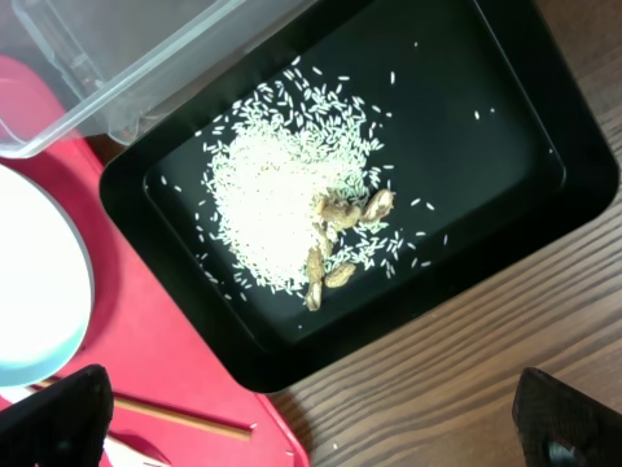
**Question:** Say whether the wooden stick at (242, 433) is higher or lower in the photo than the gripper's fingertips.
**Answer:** lower

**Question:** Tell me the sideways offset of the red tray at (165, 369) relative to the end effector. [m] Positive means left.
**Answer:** 0.119

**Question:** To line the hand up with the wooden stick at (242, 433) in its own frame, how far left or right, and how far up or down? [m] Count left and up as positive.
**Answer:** 0.058, -0.223

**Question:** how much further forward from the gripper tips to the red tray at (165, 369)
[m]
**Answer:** 0.188

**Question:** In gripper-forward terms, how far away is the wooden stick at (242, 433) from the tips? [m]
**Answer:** 0.173

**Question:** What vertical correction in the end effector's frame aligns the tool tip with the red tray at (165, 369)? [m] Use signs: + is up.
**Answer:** -0.168

